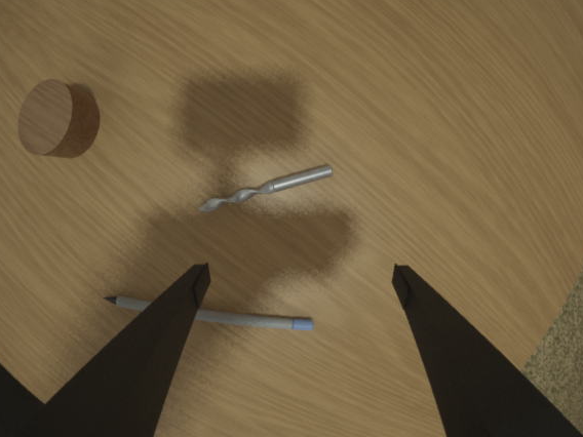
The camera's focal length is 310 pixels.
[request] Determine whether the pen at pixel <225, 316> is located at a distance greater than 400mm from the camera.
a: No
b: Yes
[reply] a
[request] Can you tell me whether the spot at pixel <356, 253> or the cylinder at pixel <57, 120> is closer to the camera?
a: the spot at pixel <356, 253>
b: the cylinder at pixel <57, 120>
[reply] b
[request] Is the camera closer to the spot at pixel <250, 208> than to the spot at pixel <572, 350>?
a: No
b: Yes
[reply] b
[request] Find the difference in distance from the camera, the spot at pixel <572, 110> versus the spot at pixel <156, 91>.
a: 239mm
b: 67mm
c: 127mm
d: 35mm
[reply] d
